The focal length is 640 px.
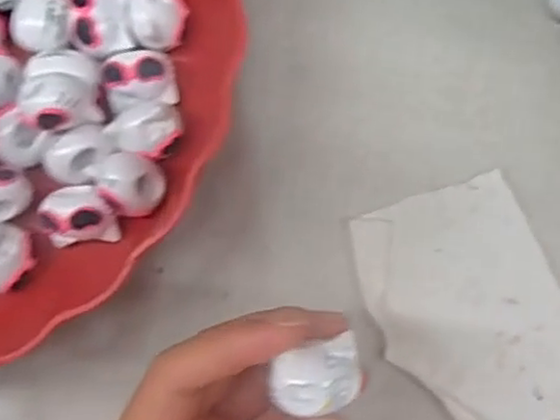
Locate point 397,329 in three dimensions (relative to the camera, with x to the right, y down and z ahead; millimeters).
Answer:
(47, 48, 253)

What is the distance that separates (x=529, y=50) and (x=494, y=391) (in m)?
0.14

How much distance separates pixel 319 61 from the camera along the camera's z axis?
0.906ft

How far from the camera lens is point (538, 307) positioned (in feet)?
0.80

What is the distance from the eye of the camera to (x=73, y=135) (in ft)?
0.86

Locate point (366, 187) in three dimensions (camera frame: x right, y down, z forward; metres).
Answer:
(0.036, -0.009, 0.263)

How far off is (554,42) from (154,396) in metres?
0.21

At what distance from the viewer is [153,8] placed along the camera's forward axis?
0.26m

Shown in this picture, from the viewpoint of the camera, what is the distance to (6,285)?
0.26 metres

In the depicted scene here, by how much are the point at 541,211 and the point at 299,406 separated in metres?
0.13

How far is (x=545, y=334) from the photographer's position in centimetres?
24.2

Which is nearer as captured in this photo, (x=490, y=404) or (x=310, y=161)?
(x=490, y=404)

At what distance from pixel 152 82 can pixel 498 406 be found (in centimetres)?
18.4

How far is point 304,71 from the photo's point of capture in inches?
10.88

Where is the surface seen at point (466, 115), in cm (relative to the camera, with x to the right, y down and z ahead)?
(7.9, -4.0, 26.2)

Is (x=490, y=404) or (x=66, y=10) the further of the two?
(x=66, y=10)

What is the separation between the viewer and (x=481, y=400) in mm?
243

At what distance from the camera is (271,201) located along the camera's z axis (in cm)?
27.0

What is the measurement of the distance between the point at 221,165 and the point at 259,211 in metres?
0.03

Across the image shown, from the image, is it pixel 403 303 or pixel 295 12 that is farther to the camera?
pixel 295 12

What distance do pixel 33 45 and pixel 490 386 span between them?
0.22 meters
